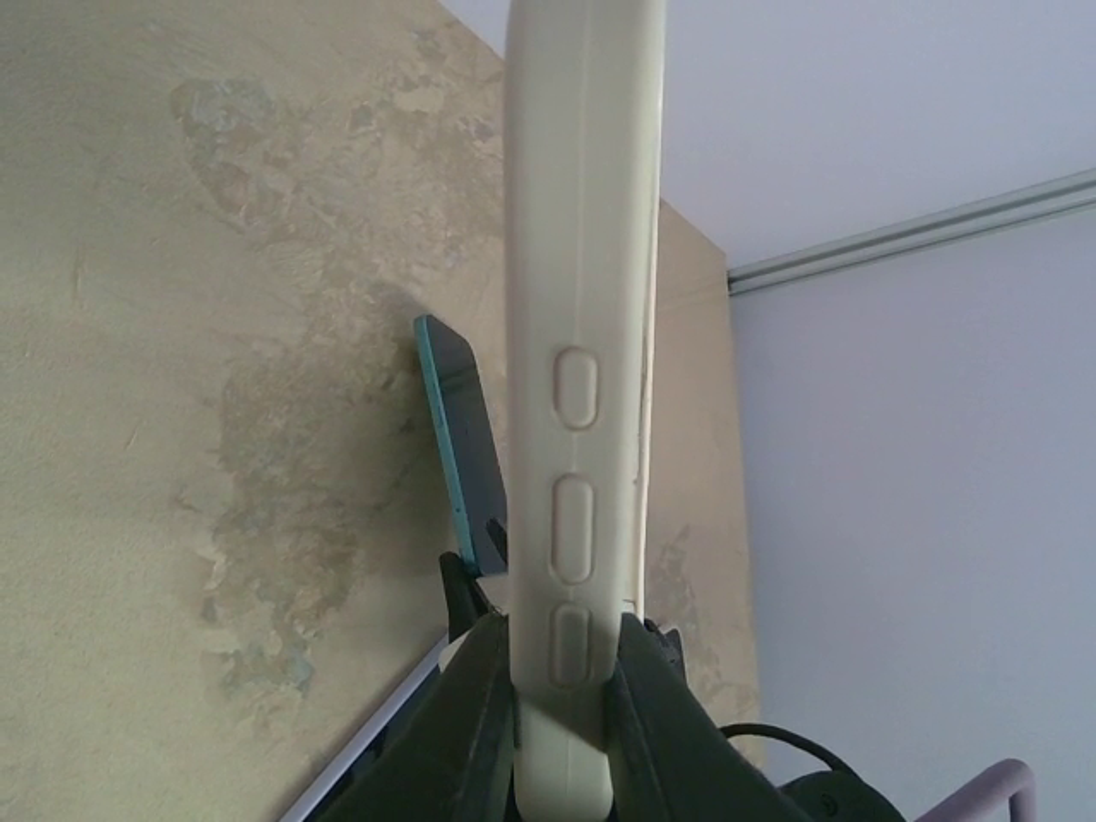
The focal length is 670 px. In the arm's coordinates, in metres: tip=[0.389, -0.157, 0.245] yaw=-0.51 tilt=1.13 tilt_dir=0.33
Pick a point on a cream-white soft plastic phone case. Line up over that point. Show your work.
Cream-white soft plastic phone case: pixel (574, 343)
Spot straight below the gripper: (16, 633)
Gap right in the image ~ -0.039 m, after correcting for the viewing angle (in raw pixels, the point is right of the landing spot)
Gap up in the image ~ 0.026 m
Image right, in the arm's axes = (cos(yaw), sin(yaw)) = (cos(-0.51), sin(-0.51)) = (0.873, -0.488)
Image up, in the arm's axes = (-sin(yaw), cos(yaw)) = (0.488, 0.873)
Move = gap right * image right + gap up * image up = -0.039 * (0.873, -0.488) + 0.026 * (0.488, 0.873) = (-0.021, 0.042) m
New position = tip + move = (0.389, -0.157) + (-0.021, 0.042) = (0.368, -0.115) m
Length of the move = sqrt((-0.021)**2 + 0.042**2) = 0.047 m
Lined up before the move (within 0.02 m)? 0.047 >= 0.02, so no
